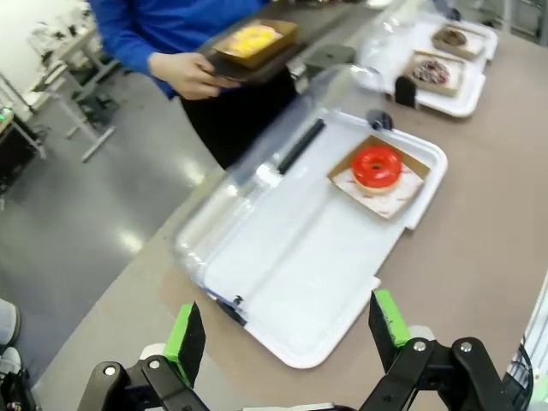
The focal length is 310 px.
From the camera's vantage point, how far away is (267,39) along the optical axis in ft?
1.69

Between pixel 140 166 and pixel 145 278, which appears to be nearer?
pixel 145 278

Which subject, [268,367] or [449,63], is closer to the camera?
[268,367]

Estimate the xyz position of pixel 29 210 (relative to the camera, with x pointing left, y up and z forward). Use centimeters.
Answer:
(269.1, -1.5, 267.0)

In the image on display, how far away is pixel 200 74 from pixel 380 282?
0.47m

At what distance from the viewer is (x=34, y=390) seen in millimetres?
1449

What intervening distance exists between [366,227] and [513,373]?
1.354 feet

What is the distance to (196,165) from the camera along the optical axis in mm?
2112

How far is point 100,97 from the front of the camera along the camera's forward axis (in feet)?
9.99

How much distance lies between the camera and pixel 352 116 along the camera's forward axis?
0.61m

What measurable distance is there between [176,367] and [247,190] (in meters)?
0.29

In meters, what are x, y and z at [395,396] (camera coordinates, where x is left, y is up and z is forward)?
(-0.034, -0.052, 0.070)

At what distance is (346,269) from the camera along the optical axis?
0.48 metres

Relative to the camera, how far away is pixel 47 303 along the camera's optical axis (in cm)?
186.0

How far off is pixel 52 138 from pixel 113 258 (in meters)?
2.84

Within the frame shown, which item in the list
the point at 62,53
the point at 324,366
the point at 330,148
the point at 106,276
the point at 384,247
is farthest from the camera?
the point at 62,53

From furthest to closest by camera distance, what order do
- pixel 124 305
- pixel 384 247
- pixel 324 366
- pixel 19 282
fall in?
1. pixel 19 282
2. pixel 124 305
3. pixel 384 247
4. pixel 324 366

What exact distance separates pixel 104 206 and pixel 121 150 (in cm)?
64.2

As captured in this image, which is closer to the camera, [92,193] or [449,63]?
[449,63]

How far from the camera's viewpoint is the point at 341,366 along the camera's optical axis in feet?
1.32

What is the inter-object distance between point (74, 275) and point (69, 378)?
0.78 m

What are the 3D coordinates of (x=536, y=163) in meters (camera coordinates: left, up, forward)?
(-0.525, 0.090, 0.452)

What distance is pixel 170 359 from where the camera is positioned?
95 millimetres
